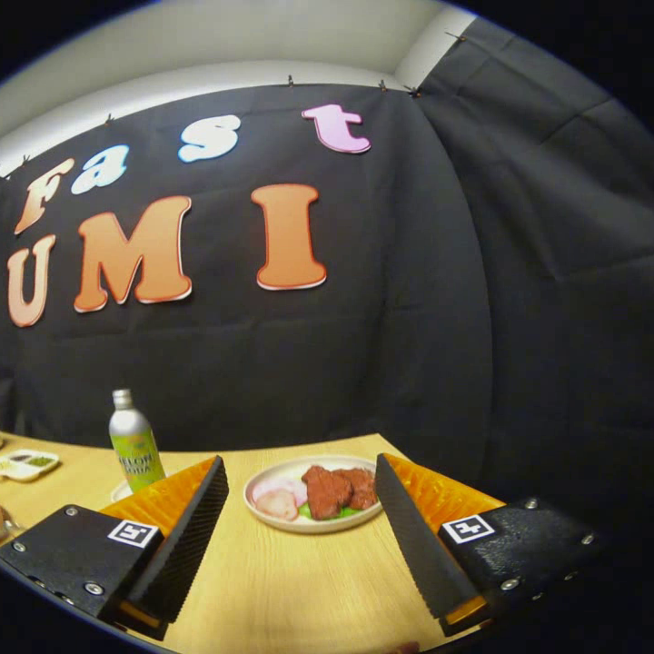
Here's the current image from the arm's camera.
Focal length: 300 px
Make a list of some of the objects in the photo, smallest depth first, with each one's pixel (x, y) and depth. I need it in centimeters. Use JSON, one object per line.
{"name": "brown fried meat", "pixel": [363, 496], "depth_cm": 28.1}
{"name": "brown fried meat", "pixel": [328, 491], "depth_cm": 30.1}
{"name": "green melon soda bottle", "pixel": [132, 436], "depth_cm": 31.8}
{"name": "white oval plate", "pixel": [293, 469], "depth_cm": 40.9}
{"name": "blue letter", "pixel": [106, 166], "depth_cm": 62.5}
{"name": "blue letter", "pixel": [212, 137], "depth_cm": 63.6}
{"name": "orange letter", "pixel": [154, 241], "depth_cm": 63.6}
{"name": "pink letter", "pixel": [331, 122], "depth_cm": 65.4}
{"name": "orange letter", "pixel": [291, 262], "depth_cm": 66.1}

